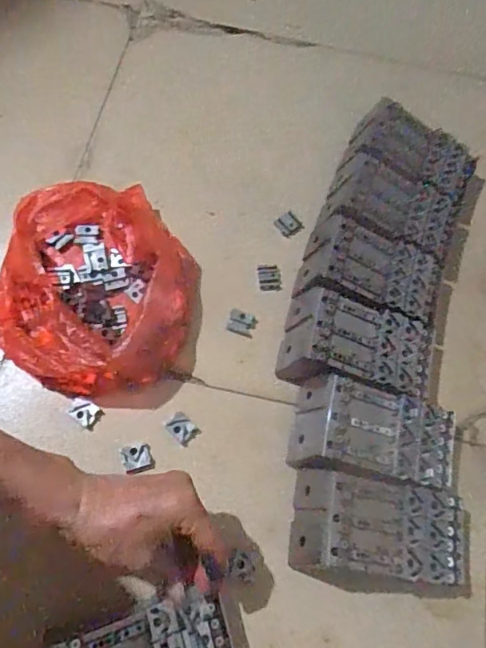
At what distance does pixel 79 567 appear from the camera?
1.598ft

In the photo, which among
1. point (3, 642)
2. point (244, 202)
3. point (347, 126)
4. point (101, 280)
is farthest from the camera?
point (347, 126)

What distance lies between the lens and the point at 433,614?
0.464 meters

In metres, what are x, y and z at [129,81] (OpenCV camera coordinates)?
(-0.142, -0.302, 0.647)

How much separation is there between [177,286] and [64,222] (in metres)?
0.154

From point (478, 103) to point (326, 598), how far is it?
0.632m

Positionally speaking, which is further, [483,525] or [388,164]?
[388,164]

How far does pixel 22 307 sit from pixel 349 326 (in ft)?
1.046

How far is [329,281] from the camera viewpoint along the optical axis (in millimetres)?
506

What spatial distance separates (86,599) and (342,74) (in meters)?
0.703

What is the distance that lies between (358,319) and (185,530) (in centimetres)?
25.1

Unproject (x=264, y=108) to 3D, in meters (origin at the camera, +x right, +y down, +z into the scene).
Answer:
(0.029, -0.288, 0.695)

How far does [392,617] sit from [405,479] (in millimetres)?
122

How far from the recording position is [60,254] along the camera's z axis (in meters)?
0.562

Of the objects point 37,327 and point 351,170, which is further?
point 351,170

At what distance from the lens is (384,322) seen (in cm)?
51.2

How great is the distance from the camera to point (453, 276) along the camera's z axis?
0.584m

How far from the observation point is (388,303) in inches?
20.52

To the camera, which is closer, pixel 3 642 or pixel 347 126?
pixel 3 642

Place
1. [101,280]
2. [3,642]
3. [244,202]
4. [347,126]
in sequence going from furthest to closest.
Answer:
[347,126] → [244,202] → [101,280] → [3,642]

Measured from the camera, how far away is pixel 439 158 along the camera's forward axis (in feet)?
1.936

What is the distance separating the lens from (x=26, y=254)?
0.529 metres

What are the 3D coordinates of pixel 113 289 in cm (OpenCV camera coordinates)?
(-13.7, -3.7, 54.9)
